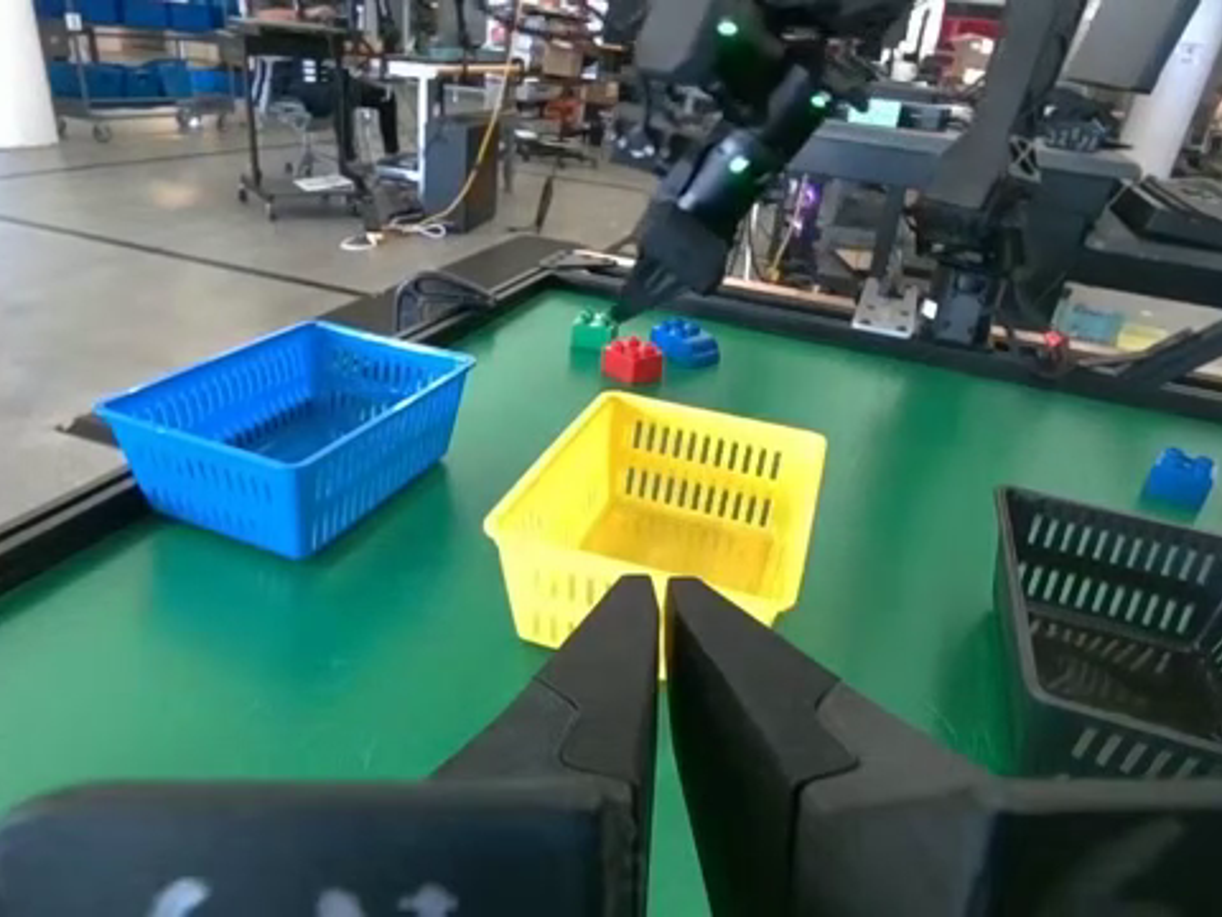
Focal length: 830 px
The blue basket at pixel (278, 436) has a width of 17.1 cm.
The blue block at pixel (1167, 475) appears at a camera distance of 52.5 cm.
